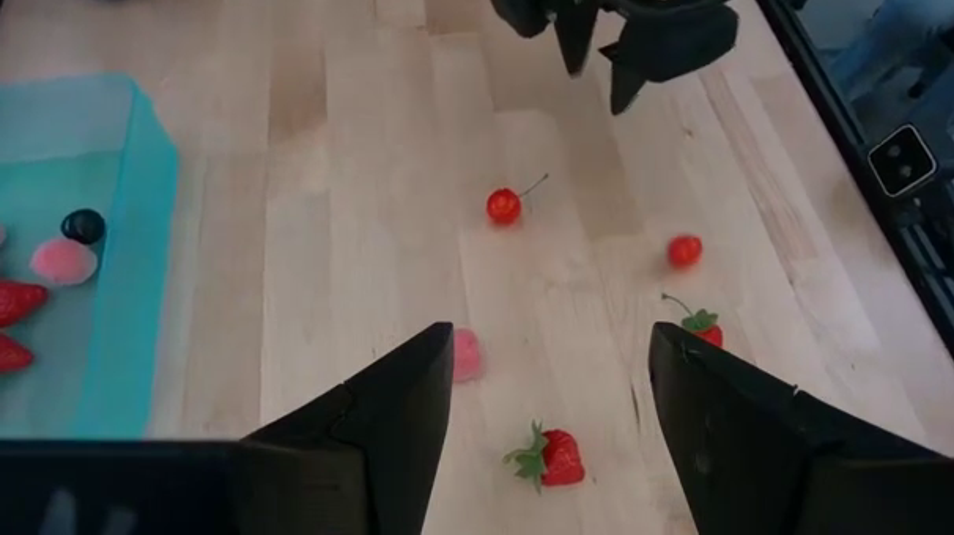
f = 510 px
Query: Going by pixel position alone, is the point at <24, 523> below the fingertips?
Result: Yes.
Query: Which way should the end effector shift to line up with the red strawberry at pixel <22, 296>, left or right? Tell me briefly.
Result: From what I can see, left.
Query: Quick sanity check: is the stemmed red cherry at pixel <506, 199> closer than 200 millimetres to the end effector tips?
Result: No.
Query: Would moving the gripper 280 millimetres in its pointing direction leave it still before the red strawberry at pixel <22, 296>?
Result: No.
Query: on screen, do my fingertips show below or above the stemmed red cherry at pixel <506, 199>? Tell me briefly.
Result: The fingertips appear below the stemmed red cherry at pixel <506, 199> in the image.
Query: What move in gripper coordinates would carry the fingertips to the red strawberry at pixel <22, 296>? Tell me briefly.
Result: Go 328 millimetres left, 81 millimetres down and 204 millimetres forward.
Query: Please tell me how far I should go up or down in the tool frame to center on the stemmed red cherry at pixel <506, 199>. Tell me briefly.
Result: Move the gripper 32 millimetres down.
